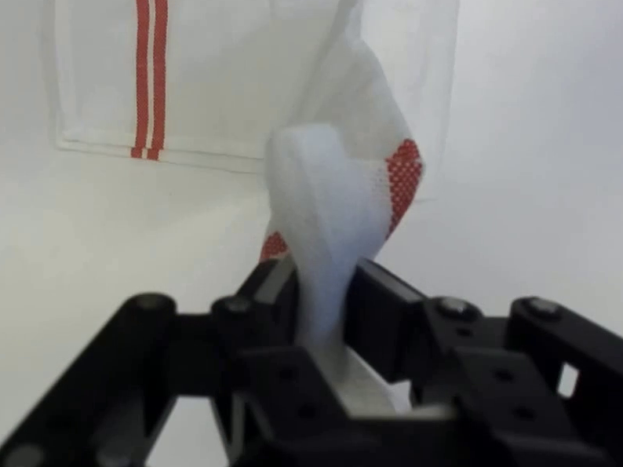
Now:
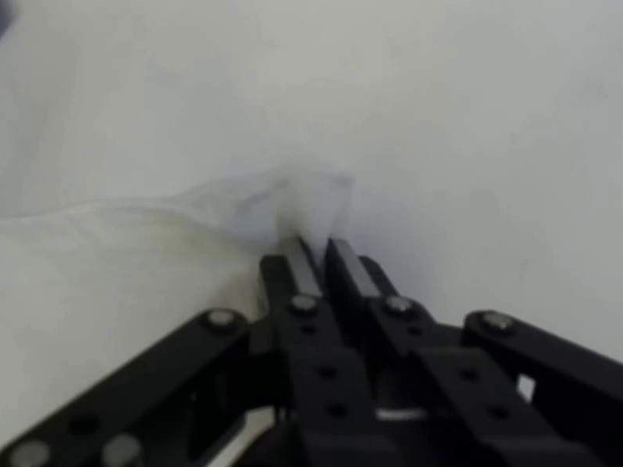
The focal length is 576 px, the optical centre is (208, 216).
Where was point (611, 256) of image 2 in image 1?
[543, 79]
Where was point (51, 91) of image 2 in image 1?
out of view
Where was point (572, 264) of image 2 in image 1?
[525, 78]
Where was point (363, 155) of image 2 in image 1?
[460, 0]
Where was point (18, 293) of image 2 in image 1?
[266, 10]
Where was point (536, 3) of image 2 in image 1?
out of view
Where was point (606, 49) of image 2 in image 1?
out of view
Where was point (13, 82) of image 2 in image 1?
out of view
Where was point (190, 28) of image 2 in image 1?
out of view
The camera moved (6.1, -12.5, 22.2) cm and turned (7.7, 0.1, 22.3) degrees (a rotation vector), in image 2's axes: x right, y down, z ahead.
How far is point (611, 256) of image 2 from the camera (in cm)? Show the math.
Match in image 1: (543, 79)
Lens distortion: small
Corrected for the turn = (543, 79) rotated by (-7.7, -0.1, -22.3) degrees = (470, 46)
Parallax in y = 46 - 256 = -210 px
Pixels from centre = 46 - 216 = -170 px
Depth = (focal length * move down - pixels from centre * move ahead) / parallax = (576 * (-12.5) - (-170) * 22.2) / (-210) = (-7200 - (-3774)) / (-210) = -3426 / (-210) = 16.3 cm
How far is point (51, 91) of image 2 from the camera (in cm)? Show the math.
Match in image 1: out of view, so can't triangulate
Depth ~ 20.5 cm
